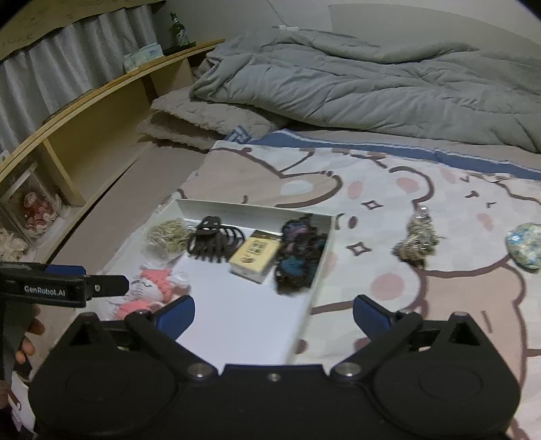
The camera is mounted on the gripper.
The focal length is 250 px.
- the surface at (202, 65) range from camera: 67.9 cm
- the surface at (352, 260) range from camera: 34.6 cm
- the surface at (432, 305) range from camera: 26.7 cm
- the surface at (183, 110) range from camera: 67.0 cm
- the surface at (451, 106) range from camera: 51.1 cm
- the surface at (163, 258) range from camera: 40.0 cm
